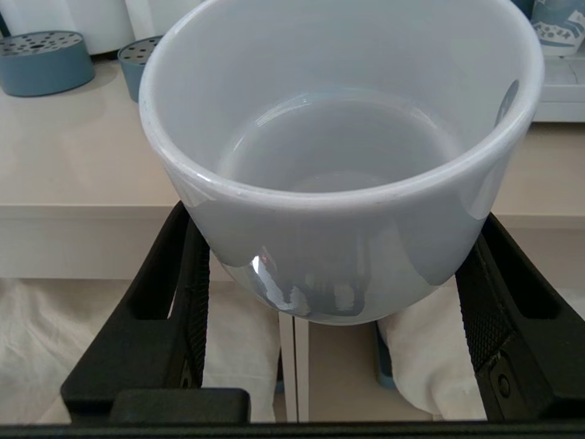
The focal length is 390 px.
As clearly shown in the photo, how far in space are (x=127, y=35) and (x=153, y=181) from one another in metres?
0.378

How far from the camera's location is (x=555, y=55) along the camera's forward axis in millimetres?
419

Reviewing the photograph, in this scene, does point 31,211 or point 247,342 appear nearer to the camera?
point 31,211

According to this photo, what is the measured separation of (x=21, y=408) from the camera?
0.694 metres

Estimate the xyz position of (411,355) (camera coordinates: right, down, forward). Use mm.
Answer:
(185, 211, 611)

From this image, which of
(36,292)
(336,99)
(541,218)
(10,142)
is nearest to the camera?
(336,99)

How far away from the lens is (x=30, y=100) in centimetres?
50.2

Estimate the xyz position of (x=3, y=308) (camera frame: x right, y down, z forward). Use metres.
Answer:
(-0.474, 0.146, 0.645)

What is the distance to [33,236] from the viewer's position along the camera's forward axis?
0.359m

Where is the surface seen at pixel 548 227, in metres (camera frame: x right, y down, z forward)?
(0.213, 0.007, 0.323)

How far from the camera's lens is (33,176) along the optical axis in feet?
1.206

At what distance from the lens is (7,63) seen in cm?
48.8

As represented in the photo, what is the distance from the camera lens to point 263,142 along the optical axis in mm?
131

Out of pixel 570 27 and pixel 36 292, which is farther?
pixel 36 292

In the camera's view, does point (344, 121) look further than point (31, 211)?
No

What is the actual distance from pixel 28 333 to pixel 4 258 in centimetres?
34.3

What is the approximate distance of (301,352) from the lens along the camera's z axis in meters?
0.487

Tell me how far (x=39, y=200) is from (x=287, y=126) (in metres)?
0.298

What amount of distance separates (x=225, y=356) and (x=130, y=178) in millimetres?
393

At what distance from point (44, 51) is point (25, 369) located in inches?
20.99

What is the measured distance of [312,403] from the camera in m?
0.691

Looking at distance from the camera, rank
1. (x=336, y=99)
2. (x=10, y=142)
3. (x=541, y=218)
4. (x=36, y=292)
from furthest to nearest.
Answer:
(x=36, y=292)
(x=10, y=142)
(x=541, y=218)
(x=336, y=99)

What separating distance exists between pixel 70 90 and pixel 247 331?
434 millimetres
